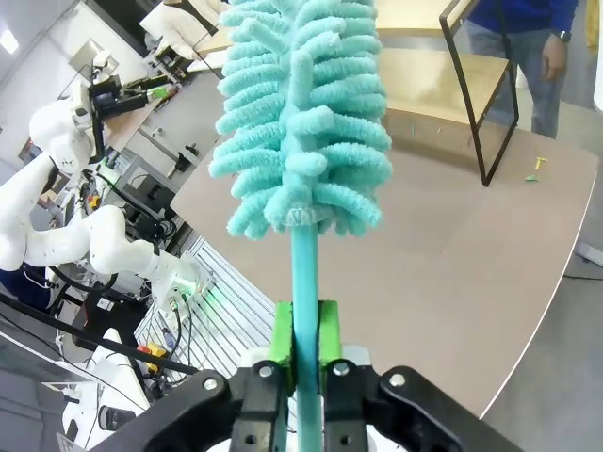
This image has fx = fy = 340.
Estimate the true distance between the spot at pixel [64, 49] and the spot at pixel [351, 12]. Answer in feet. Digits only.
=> 23.2
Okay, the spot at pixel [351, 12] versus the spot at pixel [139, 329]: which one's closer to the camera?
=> spot at pixel [351, 12]
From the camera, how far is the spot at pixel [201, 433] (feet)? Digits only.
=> 0.3
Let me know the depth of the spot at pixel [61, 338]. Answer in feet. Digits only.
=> 11.1
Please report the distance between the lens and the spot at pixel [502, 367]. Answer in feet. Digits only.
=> 1.4
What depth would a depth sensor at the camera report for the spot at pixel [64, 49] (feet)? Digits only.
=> 14.9
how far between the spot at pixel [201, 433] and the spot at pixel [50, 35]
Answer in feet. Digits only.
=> 23.7
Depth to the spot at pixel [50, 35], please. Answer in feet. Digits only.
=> 13.9
